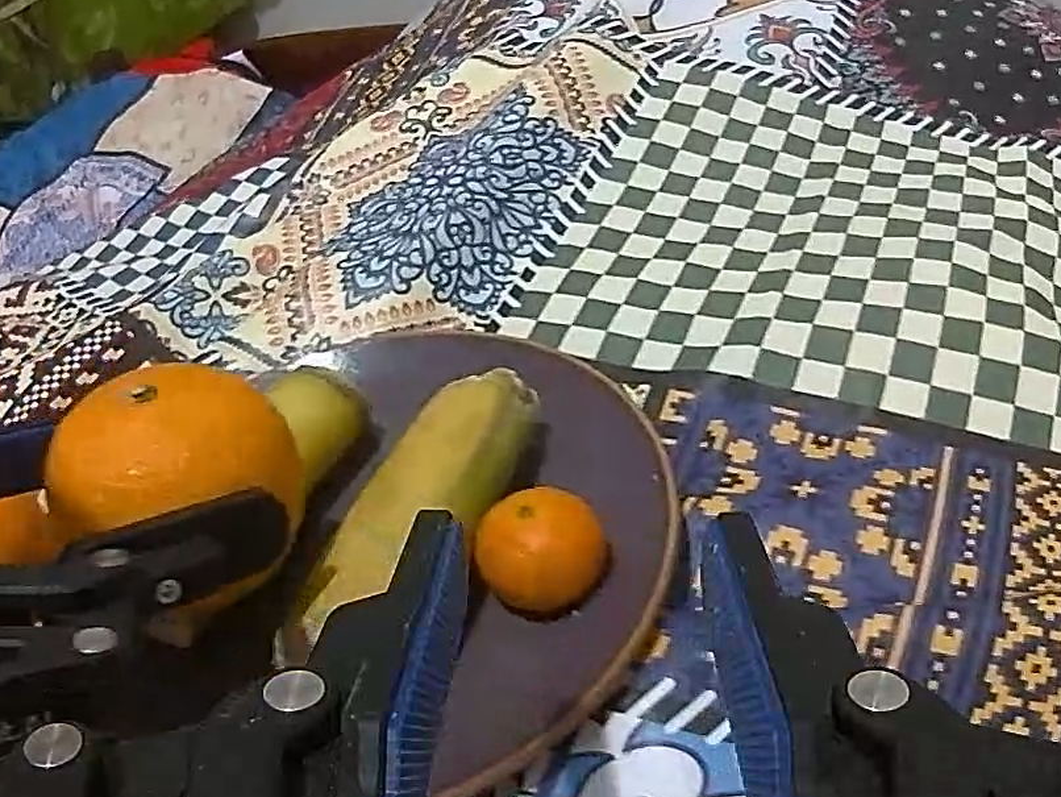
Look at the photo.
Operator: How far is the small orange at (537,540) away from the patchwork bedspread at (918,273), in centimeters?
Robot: Roughly 17.5 centimeters
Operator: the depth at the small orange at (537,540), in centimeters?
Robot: Roughly 20.0 centimeters
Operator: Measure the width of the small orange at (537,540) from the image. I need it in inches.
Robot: Roughly 1.3 inches
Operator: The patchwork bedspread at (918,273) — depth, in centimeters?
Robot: Roughly 28.2 centimeters
